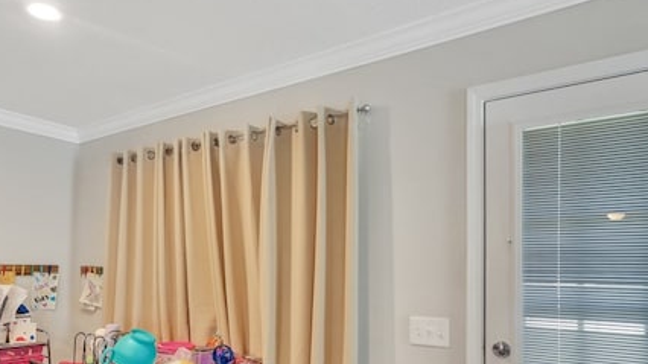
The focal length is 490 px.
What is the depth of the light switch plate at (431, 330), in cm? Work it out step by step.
Opposite edges: (408, 332), (450, 332)
Actual span ≈ 17.6 cm
Span in the image = 450 − 408 = 42 px
Depth = focal length × actual span / span in the image = 490 × 17.6 / 42 = 205.3 cm
